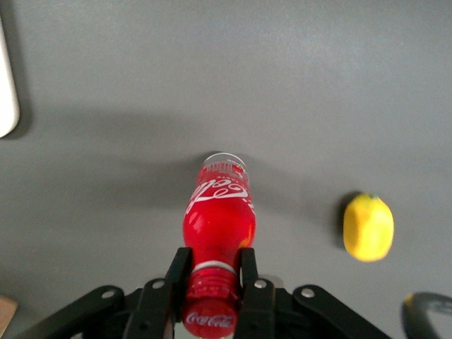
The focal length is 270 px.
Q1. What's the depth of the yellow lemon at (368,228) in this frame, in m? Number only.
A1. 0.290

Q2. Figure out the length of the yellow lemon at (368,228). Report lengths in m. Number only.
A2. 0.077

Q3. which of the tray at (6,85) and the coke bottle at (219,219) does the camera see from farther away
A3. tray

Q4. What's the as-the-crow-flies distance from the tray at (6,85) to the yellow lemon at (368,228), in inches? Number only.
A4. 15.8

